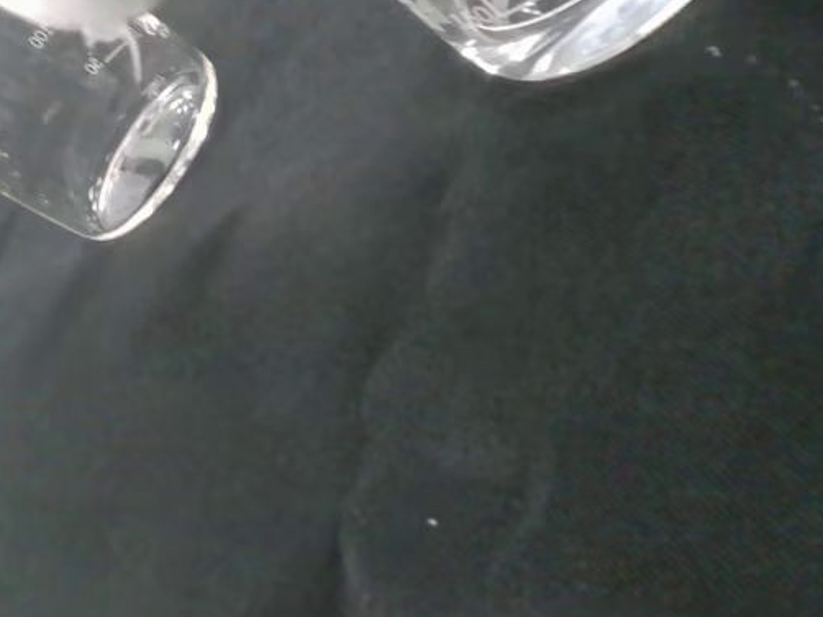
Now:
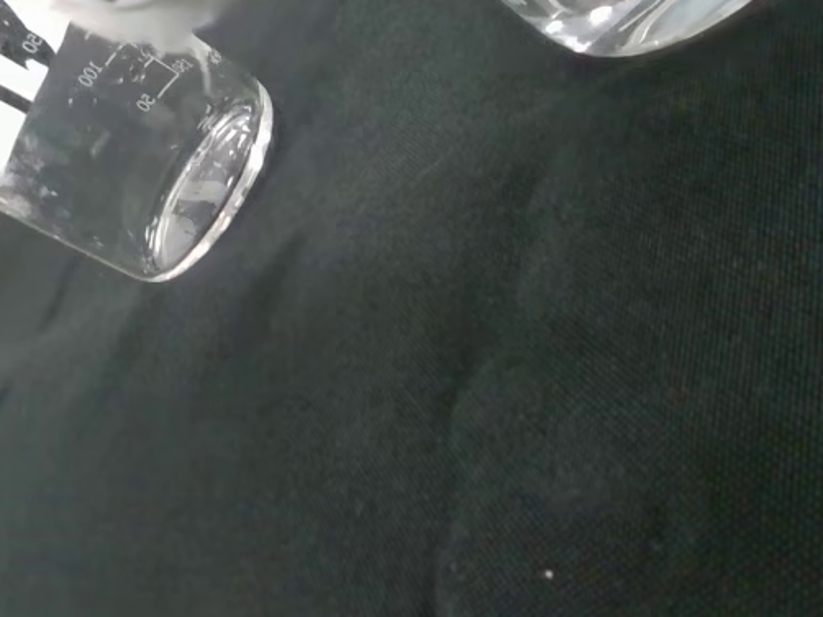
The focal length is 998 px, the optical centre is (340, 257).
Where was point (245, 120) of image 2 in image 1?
[190, 91]
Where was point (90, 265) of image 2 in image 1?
[34, 216]
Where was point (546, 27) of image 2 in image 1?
[462, 51]
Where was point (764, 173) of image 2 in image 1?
[626, 201]
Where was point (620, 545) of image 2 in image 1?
[489, 501]
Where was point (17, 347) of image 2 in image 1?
out of view
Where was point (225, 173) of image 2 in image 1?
[171, 137]
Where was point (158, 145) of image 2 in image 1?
[102, 108]
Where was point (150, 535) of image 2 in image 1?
[91, 477]
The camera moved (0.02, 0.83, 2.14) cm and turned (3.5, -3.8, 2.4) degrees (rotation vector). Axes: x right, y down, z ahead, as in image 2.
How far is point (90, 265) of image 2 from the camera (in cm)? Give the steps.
Match in image 1: (34, 216)
Lens distortion: small
With the camera's turn undone = (34, 216) rotated by (-3.5, 3.8, -2.4) degrees = (105, 288)
Shift in y = 288 - 265 = 23 px
Pixels from centre = 288 - 257 = 31 px
Depth = (focal length * move down - pixels from centre * move ahead) / shift = (998 * 0.83 - 31 * 2.14) / 23 = (828.34 - 66.34) / 23 = 762 / 23 = 33.1 cm
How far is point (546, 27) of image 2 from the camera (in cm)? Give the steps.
Match in image 1: (462, 51)
Lens distortion: small
With the camera's turn undone = (462, 51) rotated by (-3.5, 3.8, -2.4) degrees = (521, 106)
Shift in y = 106 - 27 = 79 px
Pixels from centre = 106 - 257 = -151 px
Depth = (focal length * move down - pixels from centre * move ahead) / shift = (998 * 0.83 - (-151) * 2.14) / 79 = (828.34 - (-323.14)) / 79 = 1151.48 / 79 = 14.6 cm
